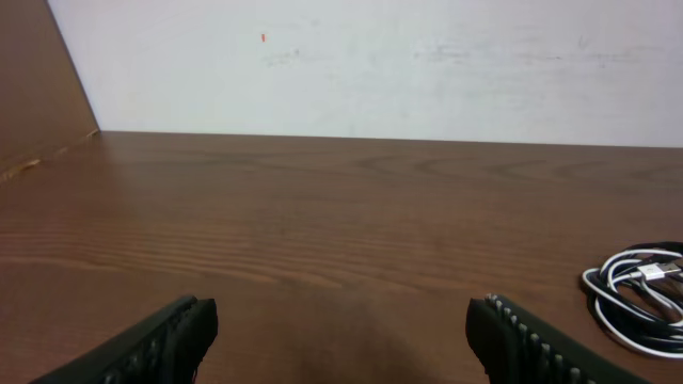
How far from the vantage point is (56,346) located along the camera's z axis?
275 mm

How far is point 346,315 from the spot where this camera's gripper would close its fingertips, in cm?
21.4

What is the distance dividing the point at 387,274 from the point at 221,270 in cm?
16.5

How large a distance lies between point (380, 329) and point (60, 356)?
0.826 feet

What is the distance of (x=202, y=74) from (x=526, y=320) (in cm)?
61.7

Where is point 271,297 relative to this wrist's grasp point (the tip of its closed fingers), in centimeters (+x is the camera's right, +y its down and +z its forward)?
(-6.5, 6.1, 22.0)

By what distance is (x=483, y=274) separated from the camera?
33.4 cm

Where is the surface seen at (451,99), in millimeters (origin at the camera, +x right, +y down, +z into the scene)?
(174, -150, 558)

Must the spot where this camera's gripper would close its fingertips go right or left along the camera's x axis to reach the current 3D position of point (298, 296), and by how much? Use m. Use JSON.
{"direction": "left", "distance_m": 0.041}

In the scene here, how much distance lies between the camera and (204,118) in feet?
2.043

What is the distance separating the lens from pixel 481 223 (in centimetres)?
40.4

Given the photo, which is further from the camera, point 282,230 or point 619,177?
point 619,177

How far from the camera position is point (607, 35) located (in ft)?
1.608

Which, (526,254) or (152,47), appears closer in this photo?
(526,254)

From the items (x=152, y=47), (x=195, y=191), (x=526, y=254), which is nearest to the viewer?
(x=526, y=254)

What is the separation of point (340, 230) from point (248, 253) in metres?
0.104

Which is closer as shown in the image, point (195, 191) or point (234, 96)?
point (195, 191)

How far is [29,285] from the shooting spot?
13.04 inches

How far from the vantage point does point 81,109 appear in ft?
2.048

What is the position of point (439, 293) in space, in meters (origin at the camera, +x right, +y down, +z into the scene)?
(0.086, 0.092, 0.315)

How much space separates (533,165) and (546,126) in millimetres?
98

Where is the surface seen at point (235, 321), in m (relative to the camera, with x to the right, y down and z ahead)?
(-0.092, 0.110, 0.293)

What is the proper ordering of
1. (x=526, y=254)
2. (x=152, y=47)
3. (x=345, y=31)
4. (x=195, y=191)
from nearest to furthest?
1. (x=526, y=254)
2. (x=195, y=191)
3. (x=345, y=31)
4. (x=152, y=47)

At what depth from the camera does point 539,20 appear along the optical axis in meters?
0.488

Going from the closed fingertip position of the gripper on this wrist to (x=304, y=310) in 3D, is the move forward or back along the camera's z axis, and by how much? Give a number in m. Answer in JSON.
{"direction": "forward", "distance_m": 0.207}

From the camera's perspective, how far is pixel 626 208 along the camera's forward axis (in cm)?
42.2

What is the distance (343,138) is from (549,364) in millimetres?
566
